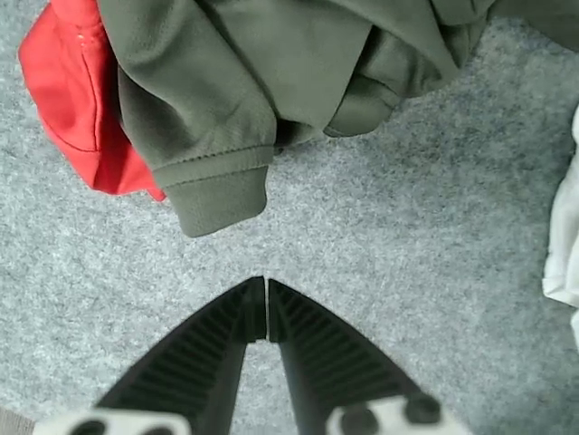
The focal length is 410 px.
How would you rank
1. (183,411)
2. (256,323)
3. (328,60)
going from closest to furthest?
(183,411) < (256,323) < (328,60)

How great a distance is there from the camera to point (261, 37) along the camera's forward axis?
0.142m

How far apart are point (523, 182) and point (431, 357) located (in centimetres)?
10.0

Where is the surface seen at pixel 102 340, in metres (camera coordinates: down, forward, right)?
(0.071, 0.241, -0.109)

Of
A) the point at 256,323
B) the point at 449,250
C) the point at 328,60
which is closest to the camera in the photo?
the point at 256,323

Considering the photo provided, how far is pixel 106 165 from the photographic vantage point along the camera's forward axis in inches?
7.69

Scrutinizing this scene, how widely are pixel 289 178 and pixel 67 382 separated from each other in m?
0.184

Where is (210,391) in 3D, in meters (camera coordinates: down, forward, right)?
(0.036, 0.086, -0.016)

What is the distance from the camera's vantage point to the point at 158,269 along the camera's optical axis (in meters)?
0.228

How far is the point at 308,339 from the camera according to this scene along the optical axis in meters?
0.103

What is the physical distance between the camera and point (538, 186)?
0.197m

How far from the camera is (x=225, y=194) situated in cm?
13.9

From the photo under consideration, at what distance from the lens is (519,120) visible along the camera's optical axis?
193 millimetres

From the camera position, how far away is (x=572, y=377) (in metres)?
0.214

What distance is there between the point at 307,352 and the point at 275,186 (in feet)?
0.405

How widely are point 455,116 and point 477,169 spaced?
2.8cm

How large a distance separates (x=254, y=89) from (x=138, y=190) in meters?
0.110

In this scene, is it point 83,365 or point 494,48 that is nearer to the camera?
point 494,48

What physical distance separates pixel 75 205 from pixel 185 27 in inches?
5.20

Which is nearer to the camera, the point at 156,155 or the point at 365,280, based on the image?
the point at 156,155

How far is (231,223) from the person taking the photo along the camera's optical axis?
0.143 metres

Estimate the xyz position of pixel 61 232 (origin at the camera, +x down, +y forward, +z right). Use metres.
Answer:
(0.008, 0.230, -0.127)

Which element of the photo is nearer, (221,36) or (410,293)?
(221,36)
